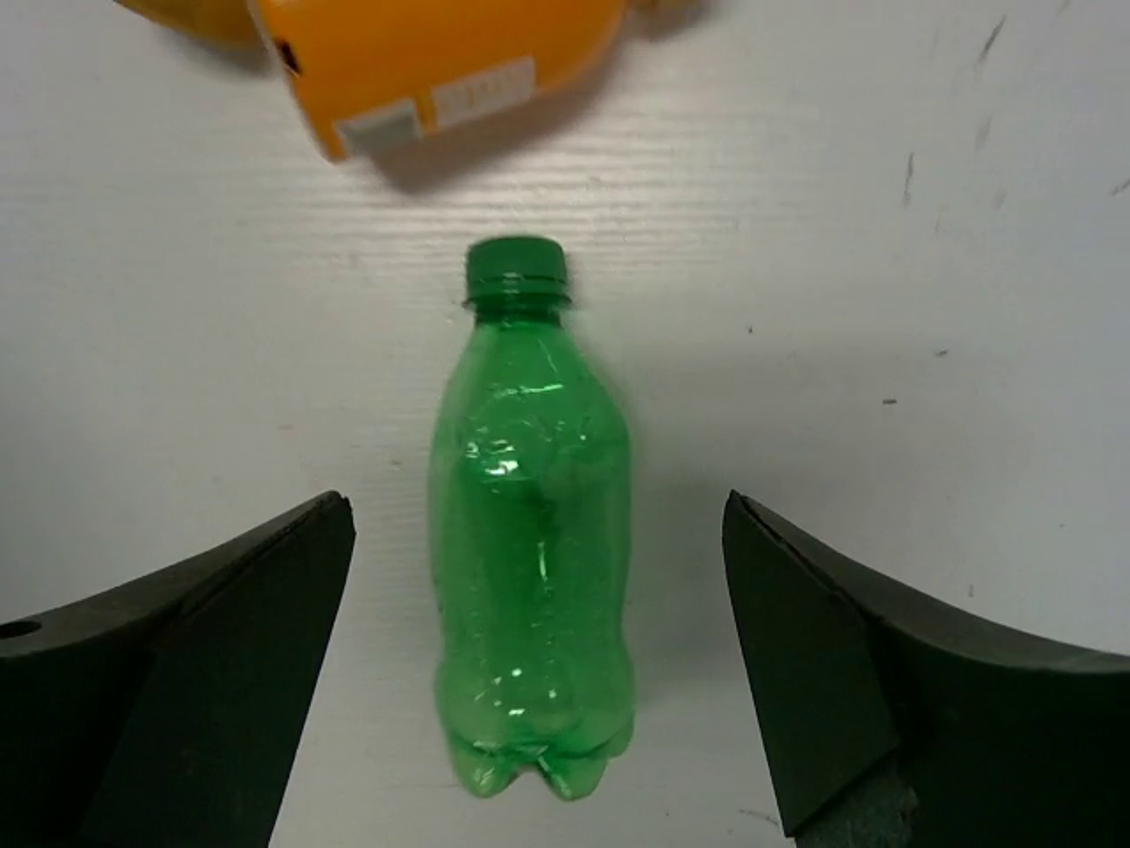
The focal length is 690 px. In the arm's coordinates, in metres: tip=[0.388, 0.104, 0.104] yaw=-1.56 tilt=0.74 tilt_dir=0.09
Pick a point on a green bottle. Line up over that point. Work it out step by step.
Green bottle: pixel (532, 444)
Going straight down, the gripper lands at: (556, 467)
Error right in the image ≈ -0.007 m
Error up in the image ≈ 0.006 m
Image right, in the arm's axes = (cos(yaw), sin(yaw)) = (cos(-1.56), sin(-1.56)) = (0.011, -1.000)
Image up, in the arm's axes = (-sin(yaw), cos(yaw)) = (1.000, 0.011)
Move = error right × image right + error up × image up = -0.007 × (0.011, -1.000) + 0.006 × (1.000, 0.011) = (0.006, 0.007) m
Target = tip + move = (0.388, 0.104) + (0.006, 0.007) = (0.394, 0.111) m
Length of the move = √(0.006² + 0.007²) = 0.009 m
Already lined up (within 0.02 m)? 0.009 < 0.02, so yes
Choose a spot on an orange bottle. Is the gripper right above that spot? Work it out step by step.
Orange bottle: pixel (444, 53)
Going straight down, the gripper lands at: (556, 467)
Error right in the image ≈ -0.023 m
Error up in the image ≈ 0.100 m
Image right, in the arm's axes = (cos(yaw), sin(yaw)) = (cos(-1.56), sin(-1.56)) = (0.011, -1.000)
Image up, in the arm's axes = (-sin(yaw), cos(yaw)) = (1.000, 0.011)
Move = error right × image right + error up × image up = -0.023 × (0.011, -1.000) + 0.100 × (1.000, 0.011) = (0.100, 0.024) m
Target = tip + move = (0.388, 0.104) + (0.100, 0.024) = (0.488, 0.128) m
Length of the move = √(0.100² + 0.024²) = 0.103 m
Lined up (within 0.02 m)? 0.103 ≥ 0.02, so no
